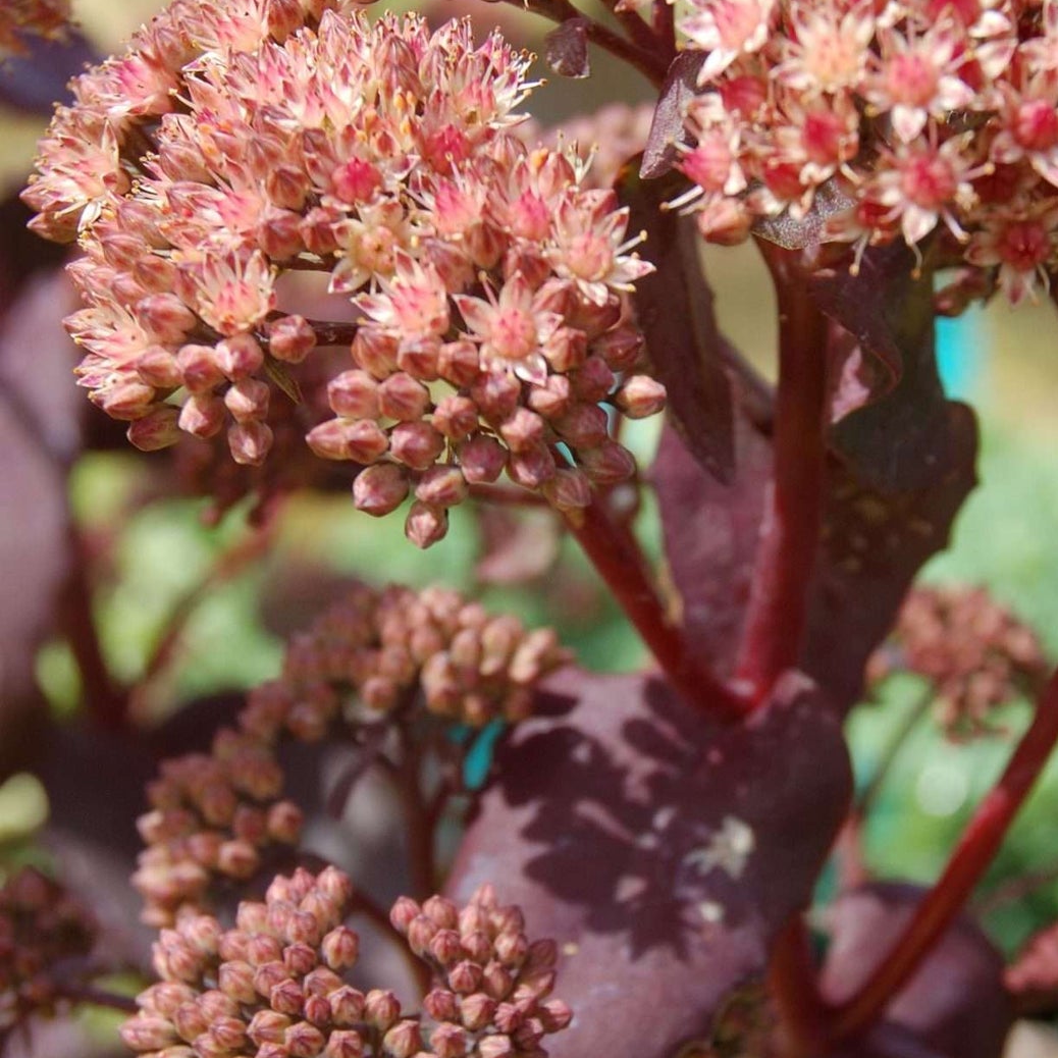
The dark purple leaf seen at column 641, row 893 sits 0.321 metres from the camera.
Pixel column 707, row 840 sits 0.323 metres from the camera.
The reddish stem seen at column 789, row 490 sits 0.321 metres from the camera.
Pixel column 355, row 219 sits 0.285 metres from the camera.
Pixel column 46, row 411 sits 0.423 metres from the camera.
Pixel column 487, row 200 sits 0.282 metres from the camera.
